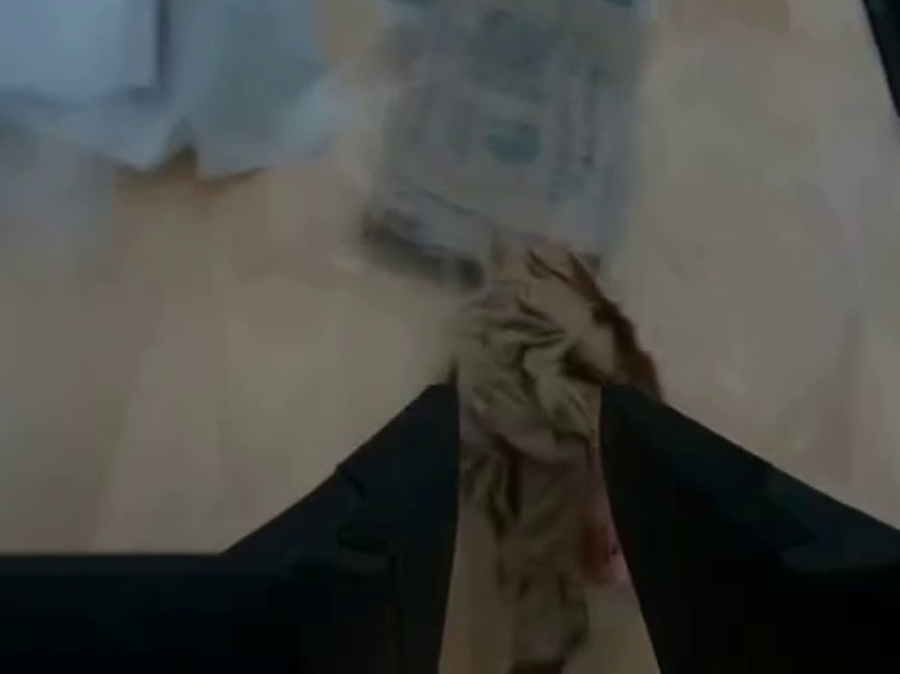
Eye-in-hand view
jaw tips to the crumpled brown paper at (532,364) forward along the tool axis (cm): 2.6
